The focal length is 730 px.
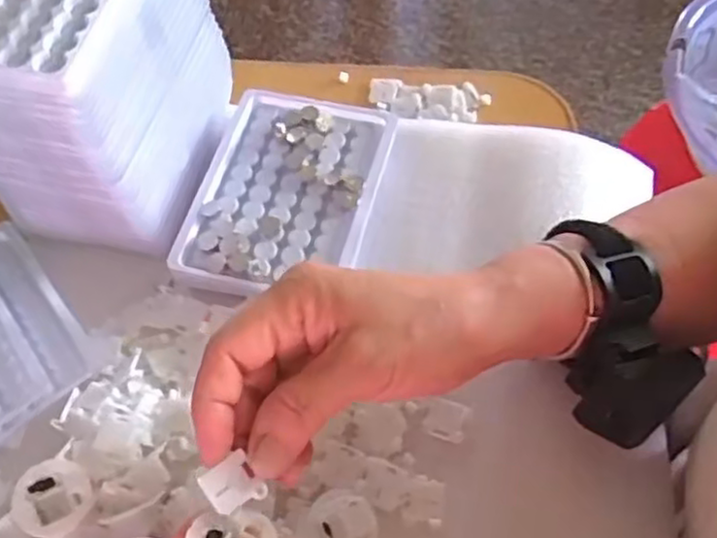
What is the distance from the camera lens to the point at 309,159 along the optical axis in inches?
16.57

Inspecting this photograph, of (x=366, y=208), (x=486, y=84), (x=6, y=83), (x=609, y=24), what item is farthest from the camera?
(x=609, y=24)

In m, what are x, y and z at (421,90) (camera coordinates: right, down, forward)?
(0.042, -0.118, 0.479)

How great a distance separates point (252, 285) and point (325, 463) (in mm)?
100

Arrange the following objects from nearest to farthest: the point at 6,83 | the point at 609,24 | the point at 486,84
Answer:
the point at 6,83 → the point at 486,84 → the point at 609,24

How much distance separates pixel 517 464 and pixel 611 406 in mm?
60

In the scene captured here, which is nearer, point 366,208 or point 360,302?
point 360,302

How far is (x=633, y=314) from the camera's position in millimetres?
327

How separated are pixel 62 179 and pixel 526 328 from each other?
239mm

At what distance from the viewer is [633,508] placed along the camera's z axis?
340 mm

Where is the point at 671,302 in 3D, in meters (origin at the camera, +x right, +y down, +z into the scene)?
(0.150, 0.016, 0.345)

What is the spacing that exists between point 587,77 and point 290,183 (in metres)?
1.15

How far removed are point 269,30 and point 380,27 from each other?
0.23 metres

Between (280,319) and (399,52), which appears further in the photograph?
(399,52)

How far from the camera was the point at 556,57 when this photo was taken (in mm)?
1446

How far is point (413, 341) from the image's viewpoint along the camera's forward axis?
28.2 cm

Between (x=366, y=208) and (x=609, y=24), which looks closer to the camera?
(x=366, y=208)

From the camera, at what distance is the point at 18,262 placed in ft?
1.38

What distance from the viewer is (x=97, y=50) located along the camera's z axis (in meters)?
0.33

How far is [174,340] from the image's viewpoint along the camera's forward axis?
0.39 metres

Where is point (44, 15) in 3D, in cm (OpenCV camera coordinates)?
(-13.9, -11.2, 32.4)

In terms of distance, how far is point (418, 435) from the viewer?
0.35 metres

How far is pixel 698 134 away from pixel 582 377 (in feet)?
1.40
